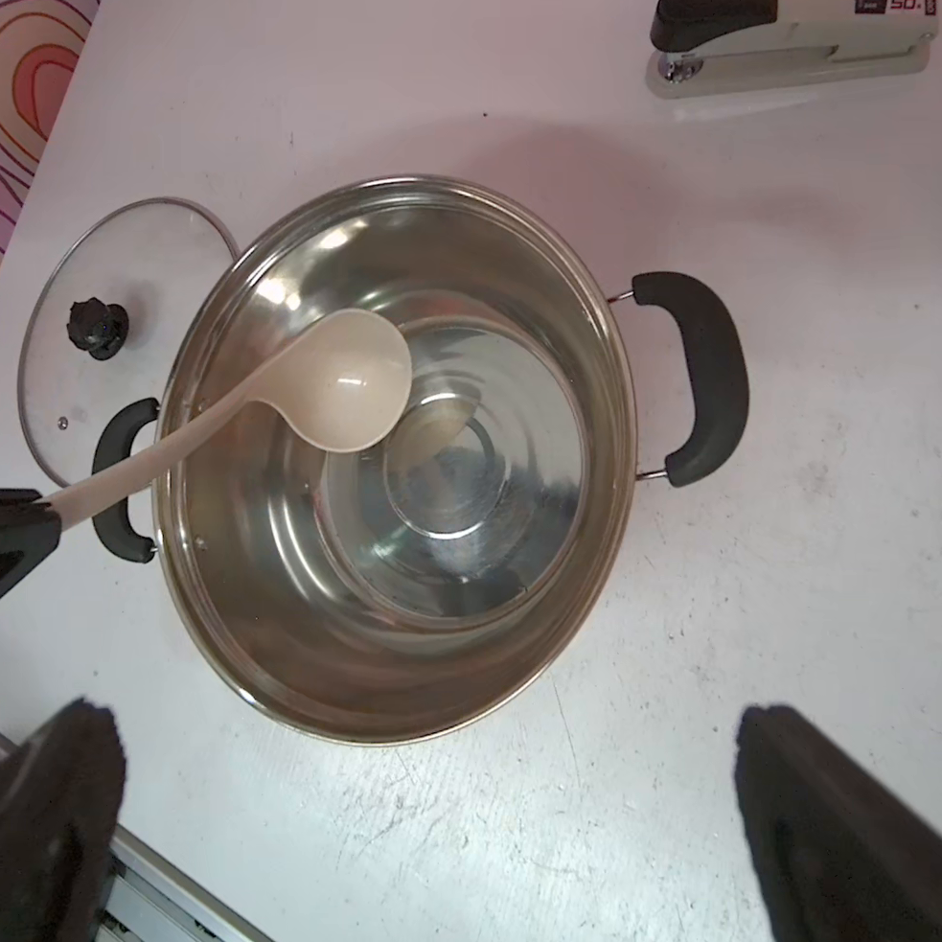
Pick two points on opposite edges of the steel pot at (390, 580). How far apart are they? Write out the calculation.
Actual span ≈ 25.4 cm
Edges: (215, 668), (573, 253)
Span in the image = √((573 - 215)² + (668 - 253)²) = 548 px
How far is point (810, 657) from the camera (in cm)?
32.8
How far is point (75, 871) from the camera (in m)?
0.085
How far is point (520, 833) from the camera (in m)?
0.357
